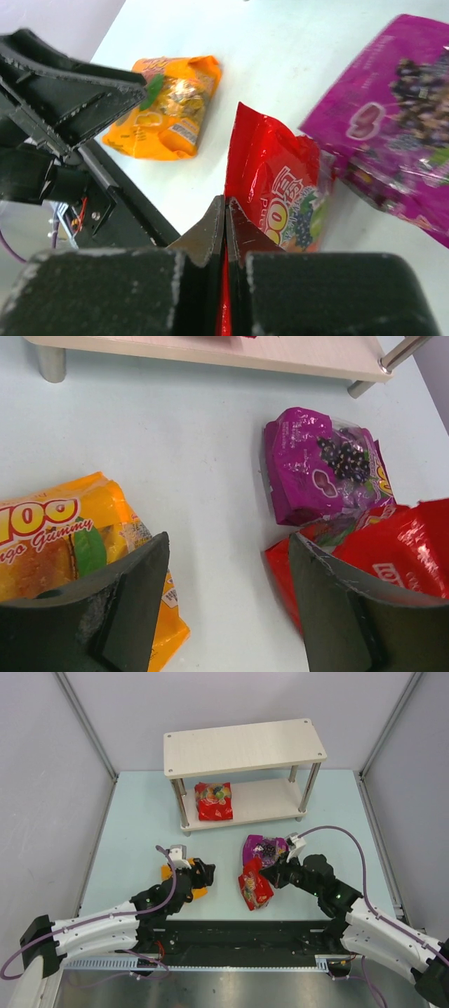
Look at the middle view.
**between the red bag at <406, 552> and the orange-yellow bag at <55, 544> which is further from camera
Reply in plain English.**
Looks like the red bag.

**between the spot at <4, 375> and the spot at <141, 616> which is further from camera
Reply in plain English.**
Looks like the spot at <4, 375>.

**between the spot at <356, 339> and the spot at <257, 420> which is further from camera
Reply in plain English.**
Looks like the spot at <356, 339>.

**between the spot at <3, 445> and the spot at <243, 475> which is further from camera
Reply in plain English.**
Looks like the spot at <243, 475>.

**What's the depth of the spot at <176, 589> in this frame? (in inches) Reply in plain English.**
Somewhere near 10.4 inches.

